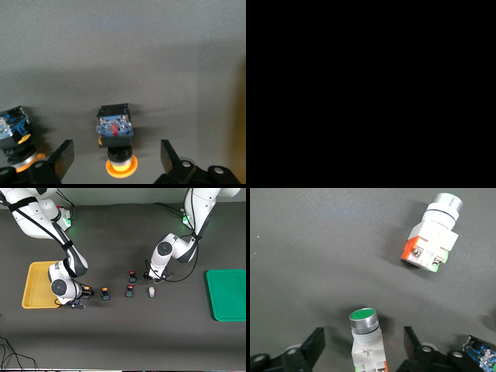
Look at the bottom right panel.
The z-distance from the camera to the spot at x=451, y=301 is 6.5in.
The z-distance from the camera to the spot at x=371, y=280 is 6.2in.
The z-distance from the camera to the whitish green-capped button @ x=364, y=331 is 5.4in.
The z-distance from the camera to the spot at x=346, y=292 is 6.3in.
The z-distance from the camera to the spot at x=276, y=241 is 5.8in.
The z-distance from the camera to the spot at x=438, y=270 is 6.2in.
